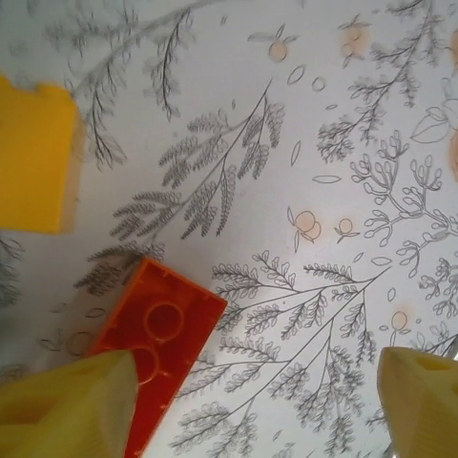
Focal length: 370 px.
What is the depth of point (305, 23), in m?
0.16
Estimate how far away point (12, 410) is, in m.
0.07
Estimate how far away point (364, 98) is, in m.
0.17
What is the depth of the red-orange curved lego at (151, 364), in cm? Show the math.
Real span ≈ 3.2 cm
Edge pixels: (99, 334), (181, 382)
Apparent span = √((181 − 99)² + (382 − 334)²) = 95 px
Depth = focal length × real span ÷ apparent span = 370 × 3.2 ÷ 95 = 12.5 cm
